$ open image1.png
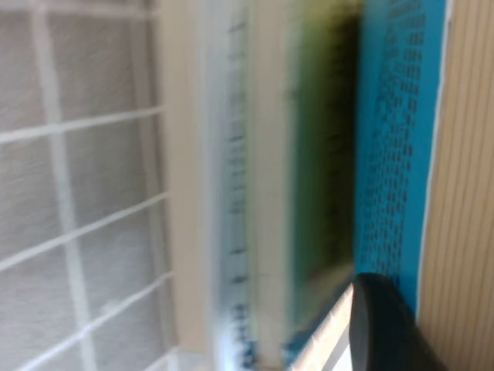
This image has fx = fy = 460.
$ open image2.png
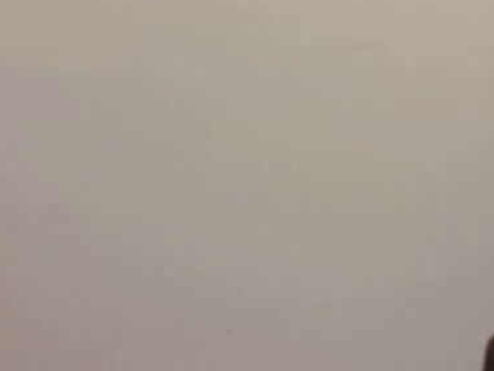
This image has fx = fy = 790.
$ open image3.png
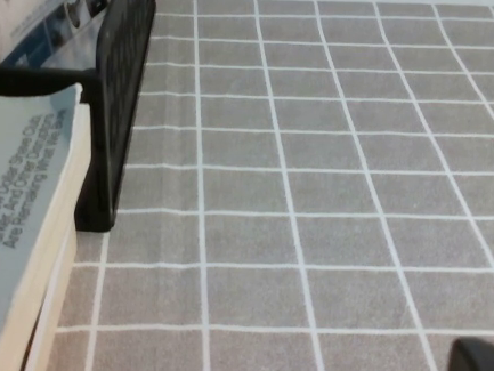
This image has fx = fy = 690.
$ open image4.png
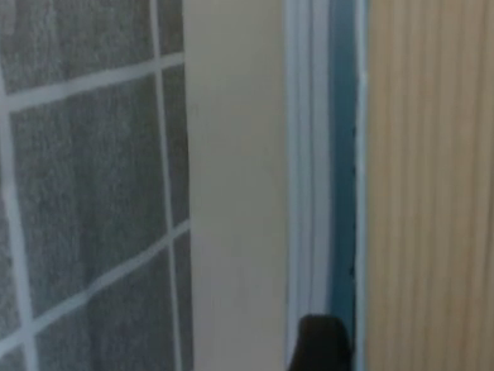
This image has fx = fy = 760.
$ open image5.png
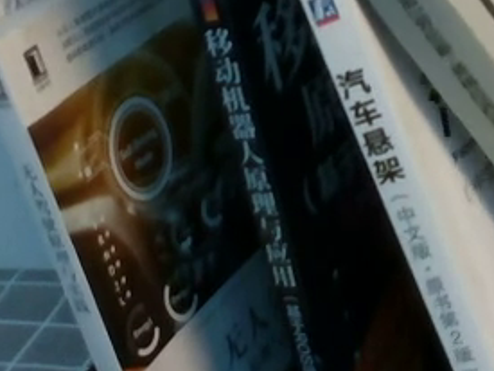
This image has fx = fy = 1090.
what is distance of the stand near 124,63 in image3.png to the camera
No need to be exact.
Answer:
Estimated at 376 mm.
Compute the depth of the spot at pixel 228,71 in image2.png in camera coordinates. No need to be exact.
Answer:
Estimated at 507 mm.
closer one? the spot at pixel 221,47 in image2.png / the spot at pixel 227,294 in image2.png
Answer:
Going with the spot at pixel 221,47 in image2.png.
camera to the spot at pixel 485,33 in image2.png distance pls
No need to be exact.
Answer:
The spot at pixel 485,33 in image2.png sits about 565 mm away.
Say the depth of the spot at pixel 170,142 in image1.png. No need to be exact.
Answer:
About 217 mm.
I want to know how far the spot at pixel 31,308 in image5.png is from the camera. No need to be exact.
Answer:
The camera is 614 mm from the spot at pixel 31,308 in image5.png.
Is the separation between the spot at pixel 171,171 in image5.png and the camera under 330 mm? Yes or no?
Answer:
No.
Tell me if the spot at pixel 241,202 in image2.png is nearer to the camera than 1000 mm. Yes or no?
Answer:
Yes.
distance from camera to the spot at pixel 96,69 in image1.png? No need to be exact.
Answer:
Somewhere near 181 mm.
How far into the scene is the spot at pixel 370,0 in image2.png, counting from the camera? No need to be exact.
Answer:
Estimated at 522 mm.
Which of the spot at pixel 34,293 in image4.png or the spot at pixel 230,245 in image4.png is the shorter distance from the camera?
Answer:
The nearer one is the spot at pixel 34,293 in image4.png.
